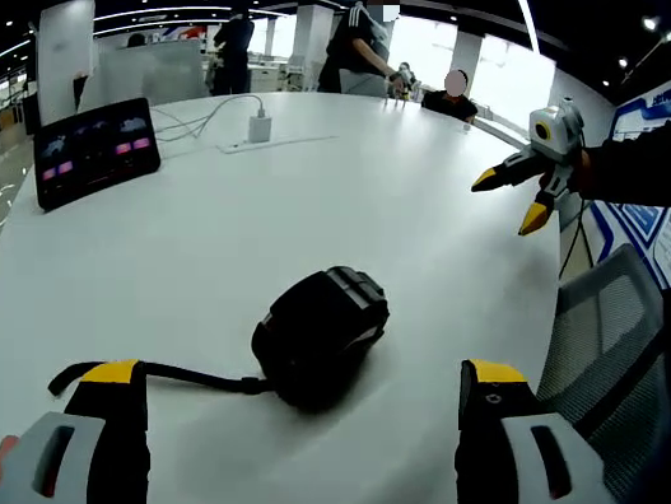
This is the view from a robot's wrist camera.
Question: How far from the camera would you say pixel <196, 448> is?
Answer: 12.2 cm

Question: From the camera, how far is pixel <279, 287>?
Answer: 24.5 cm

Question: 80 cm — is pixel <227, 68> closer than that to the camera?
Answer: no

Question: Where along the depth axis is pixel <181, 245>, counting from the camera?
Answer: 25.6 cm

